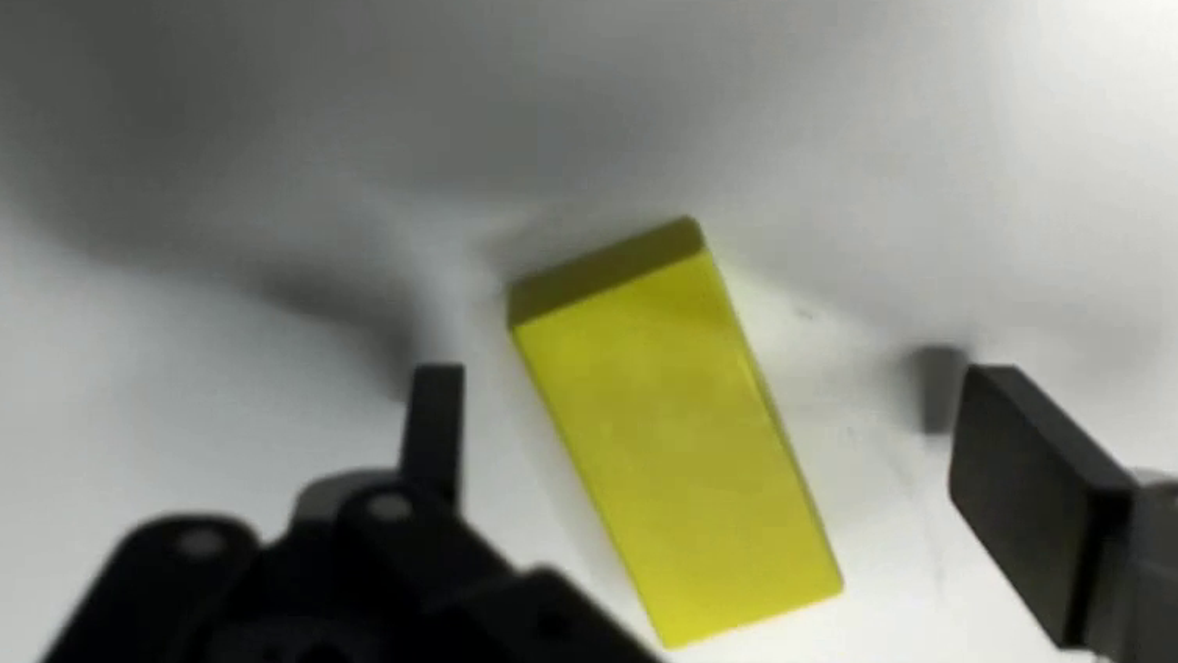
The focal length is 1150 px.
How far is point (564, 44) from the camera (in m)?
0.15
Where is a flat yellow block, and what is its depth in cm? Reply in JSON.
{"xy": [677, 454], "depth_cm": 15.9}
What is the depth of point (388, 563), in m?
0.11
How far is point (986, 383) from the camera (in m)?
0.15
